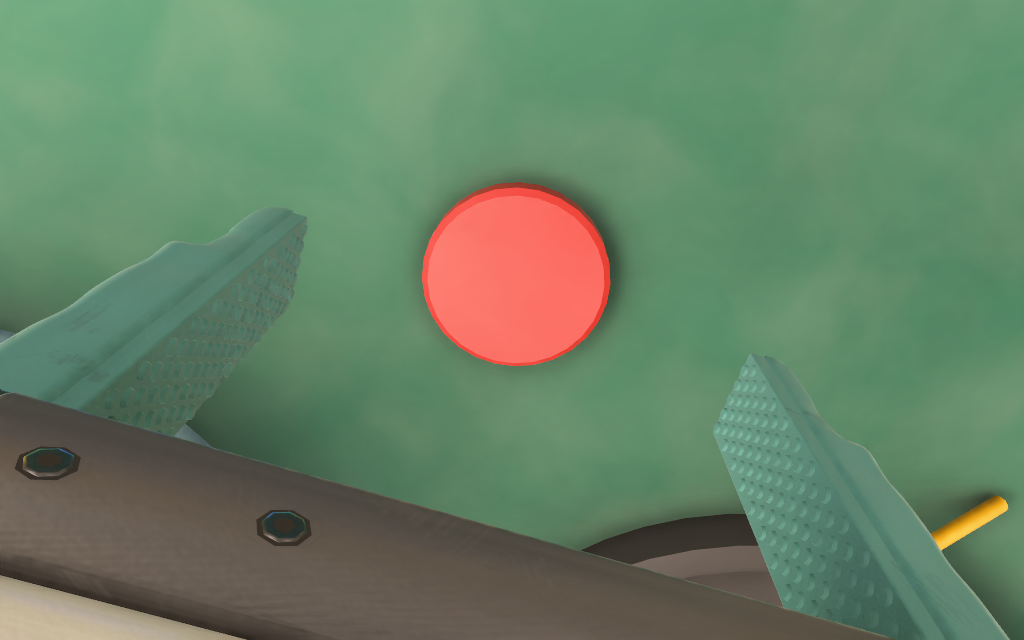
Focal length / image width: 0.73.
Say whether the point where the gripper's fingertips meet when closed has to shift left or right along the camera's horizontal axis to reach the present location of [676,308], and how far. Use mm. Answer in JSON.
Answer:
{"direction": "right", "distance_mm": 53}

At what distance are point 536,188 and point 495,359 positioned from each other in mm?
58

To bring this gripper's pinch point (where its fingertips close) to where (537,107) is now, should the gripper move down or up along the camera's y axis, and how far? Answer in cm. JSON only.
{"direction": "up", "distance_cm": 6.6}

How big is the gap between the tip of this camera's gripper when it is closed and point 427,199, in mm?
73

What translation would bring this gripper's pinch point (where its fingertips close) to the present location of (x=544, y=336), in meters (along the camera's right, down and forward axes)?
(0.009, 0.003, 0.059)

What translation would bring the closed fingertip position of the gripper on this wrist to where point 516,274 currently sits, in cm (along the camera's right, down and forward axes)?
(0.0, -1.6, 5.1)

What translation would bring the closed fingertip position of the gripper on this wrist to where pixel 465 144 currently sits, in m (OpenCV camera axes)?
(-0.016, -0.056, 0.047)

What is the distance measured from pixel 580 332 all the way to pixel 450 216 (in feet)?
0.183

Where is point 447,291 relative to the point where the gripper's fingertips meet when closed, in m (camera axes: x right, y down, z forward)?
(-0.022, -0.011, 0.055)

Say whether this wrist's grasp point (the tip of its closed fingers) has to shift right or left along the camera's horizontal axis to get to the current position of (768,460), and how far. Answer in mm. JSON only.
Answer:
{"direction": "right", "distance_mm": 52}

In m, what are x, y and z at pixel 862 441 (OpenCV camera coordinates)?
(0.123, 0.043, 0.265)

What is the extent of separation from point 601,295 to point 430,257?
2.17 inches

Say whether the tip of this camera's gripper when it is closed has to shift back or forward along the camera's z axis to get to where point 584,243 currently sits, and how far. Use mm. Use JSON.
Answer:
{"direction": "forward", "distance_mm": 47}

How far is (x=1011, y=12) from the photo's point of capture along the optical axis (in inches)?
8.33

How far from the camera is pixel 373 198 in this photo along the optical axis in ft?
0.788

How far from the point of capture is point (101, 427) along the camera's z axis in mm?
71

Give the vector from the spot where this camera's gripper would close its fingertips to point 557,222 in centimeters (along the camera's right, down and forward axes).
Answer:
(1.2, -3.2, 4.4)

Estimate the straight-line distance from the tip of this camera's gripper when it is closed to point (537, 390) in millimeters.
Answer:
81

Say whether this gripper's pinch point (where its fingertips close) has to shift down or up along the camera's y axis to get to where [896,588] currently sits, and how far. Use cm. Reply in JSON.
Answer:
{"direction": "down", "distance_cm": 3.7}

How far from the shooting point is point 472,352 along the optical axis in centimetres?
24.9
